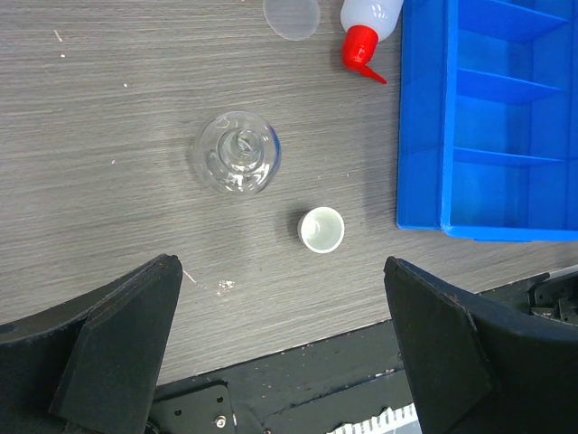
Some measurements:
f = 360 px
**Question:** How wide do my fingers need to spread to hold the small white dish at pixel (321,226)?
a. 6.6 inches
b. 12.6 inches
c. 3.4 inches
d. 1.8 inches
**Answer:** d.

